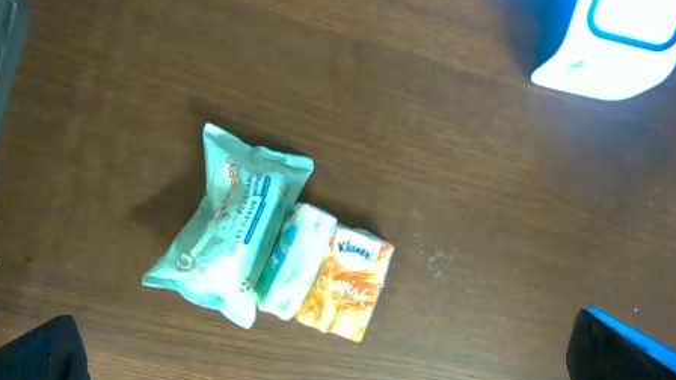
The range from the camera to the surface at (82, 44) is 353 mm.
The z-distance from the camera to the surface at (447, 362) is 392 mm.
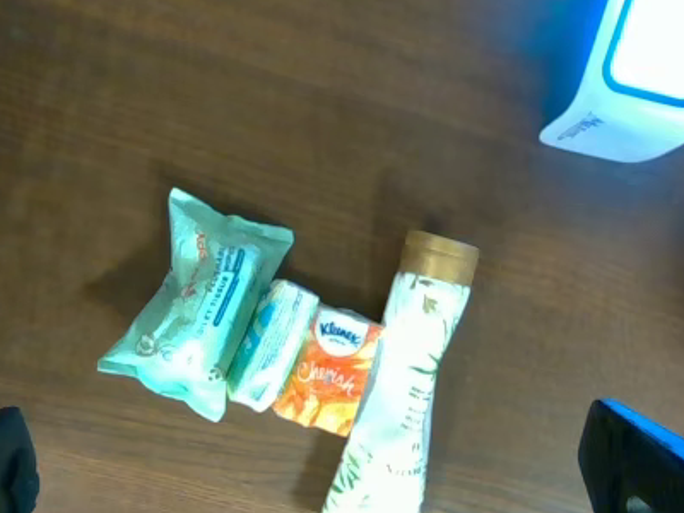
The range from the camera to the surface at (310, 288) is 378 mm.
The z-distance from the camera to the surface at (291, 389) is 344 mm.
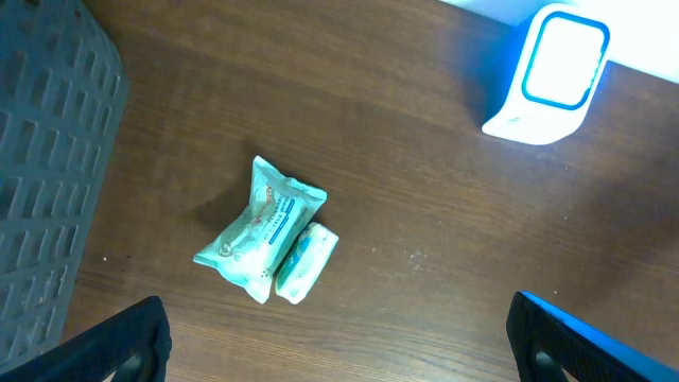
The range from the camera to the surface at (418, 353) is 382 mm.
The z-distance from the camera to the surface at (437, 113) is 402 mm.
